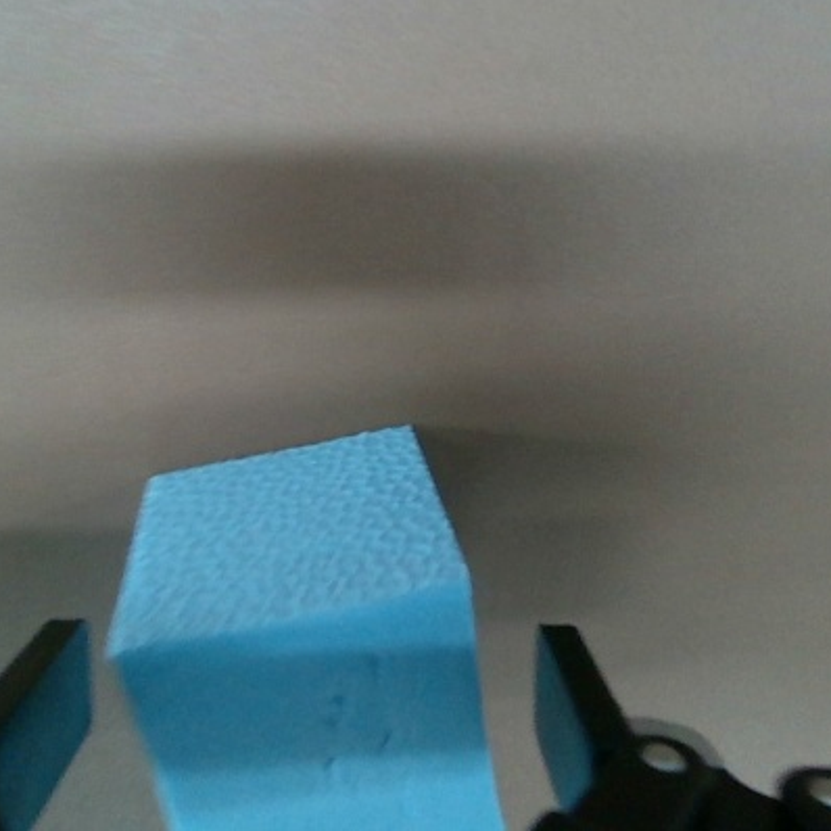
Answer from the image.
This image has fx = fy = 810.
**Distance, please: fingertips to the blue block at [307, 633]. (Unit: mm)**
The fingertips are 41 mm from the blue block at [307, 633].

